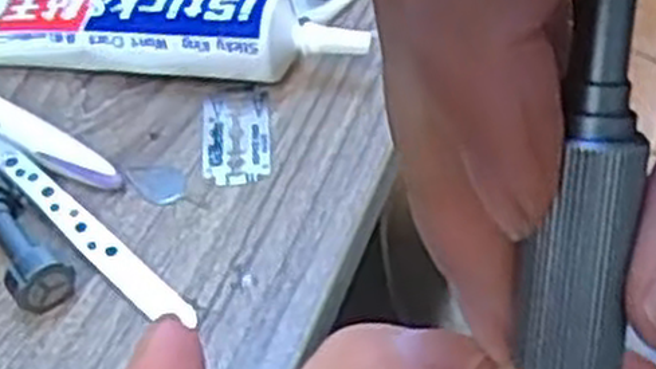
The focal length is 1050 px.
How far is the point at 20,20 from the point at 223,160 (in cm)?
9.0

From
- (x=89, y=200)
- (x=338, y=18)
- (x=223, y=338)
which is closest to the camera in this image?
(x=223, y=338)

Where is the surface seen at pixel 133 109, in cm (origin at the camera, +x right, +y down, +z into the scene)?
(-6.5, -2.5, 35.2)

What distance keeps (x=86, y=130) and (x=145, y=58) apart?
3.0 cm

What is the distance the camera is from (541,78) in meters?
0.12

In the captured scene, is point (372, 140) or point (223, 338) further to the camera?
point (372, 140)

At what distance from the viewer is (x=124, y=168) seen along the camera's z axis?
33.1cm

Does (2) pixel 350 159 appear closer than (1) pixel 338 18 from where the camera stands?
Yes

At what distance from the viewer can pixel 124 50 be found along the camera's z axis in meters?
0.35

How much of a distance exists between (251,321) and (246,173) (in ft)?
0.18

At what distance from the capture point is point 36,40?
1.164 feet

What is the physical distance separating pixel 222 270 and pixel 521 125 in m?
0.19

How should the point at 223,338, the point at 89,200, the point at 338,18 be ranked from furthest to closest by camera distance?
the point at 338,18 → the point at 89,200 → the point at 223,338

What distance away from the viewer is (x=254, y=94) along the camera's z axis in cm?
35.3

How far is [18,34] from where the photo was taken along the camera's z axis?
359 millimetres

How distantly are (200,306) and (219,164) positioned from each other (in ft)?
0.17

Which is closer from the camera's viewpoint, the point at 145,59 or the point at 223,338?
the point at 223,338

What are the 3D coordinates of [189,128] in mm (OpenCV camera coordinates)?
(-45, -18, 344)

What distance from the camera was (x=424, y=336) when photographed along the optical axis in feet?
0.59

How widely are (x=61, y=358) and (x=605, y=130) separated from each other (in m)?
0.20

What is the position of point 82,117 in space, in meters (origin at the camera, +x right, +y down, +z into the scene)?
(-0.081, -0.022, 0.350)

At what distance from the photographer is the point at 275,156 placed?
335mm

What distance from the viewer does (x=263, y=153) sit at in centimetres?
33.5
